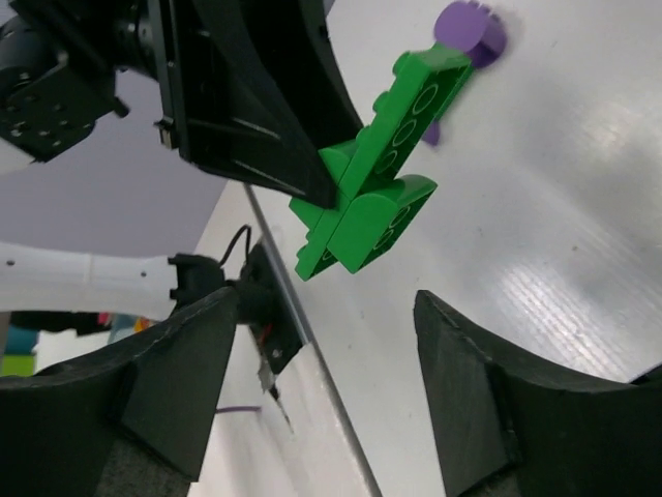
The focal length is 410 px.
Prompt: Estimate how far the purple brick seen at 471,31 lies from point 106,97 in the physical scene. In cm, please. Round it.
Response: They're about 28 centimetres apart.

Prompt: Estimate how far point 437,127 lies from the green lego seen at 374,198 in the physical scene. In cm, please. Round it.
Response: They're about 26 centimetres apart.

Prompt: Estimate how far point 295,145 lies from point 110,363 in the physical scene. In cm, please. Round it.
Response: They're about 12 centimetres apart.

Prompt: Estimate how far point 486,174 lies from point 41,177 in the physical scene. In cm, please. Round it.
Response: They're about 67 centimetres apart.

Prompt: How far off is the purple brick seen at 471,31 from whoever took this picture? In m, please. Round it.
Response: Maybe 0.34 metres.

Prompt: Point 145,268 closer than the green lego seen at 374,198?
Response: no

